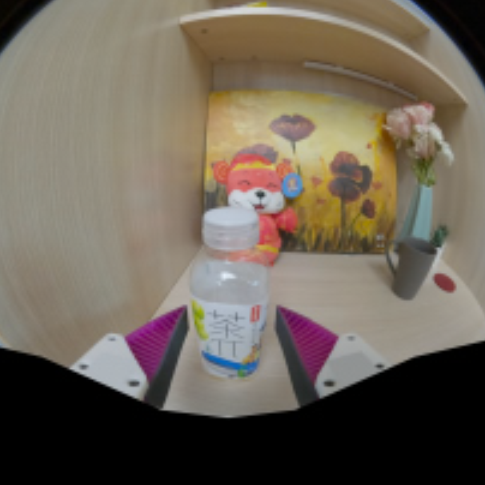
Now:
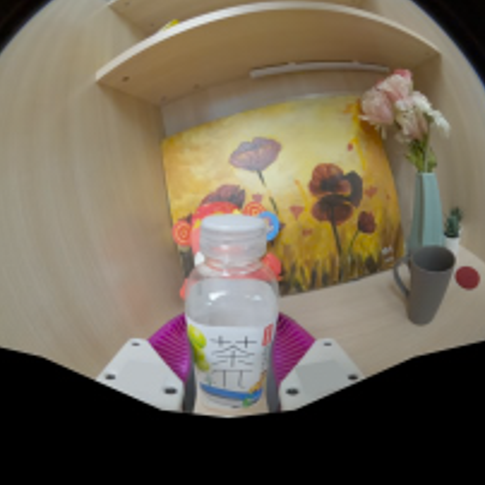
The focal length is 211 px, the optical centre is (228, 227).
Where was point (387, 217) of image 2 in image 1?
[386, 210]
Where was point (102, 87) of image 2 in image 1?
[182, 30]
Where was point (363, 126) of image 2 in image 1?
[384, 133]
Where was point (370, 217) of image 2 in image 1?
[372, 205]
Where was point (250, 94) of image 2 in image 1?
[298, 79]
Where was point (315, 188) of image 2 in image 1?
[335, 168]
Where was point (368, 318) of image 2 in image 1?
[360, 283]
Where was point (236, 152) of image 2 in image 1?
[277, 121]
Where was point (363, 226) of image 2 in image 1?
[365, 211]
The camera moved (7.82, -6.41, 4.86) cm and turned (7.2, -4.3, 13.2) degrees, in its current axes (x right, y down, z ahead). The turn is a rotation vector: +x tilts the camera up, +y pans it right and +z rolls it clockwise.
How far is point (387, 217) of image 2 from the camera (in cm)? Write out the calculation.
Match in image 1: (386, 210)
Lens distortion: too large to triangulate
Depth by eye ≈ 34.5 cm
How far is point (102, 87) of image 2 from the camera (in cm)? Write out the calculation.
Match in image 1: (182, 30)
Lens distortion: too large to triangulate
Depth by eye ≈ 25.5 cm
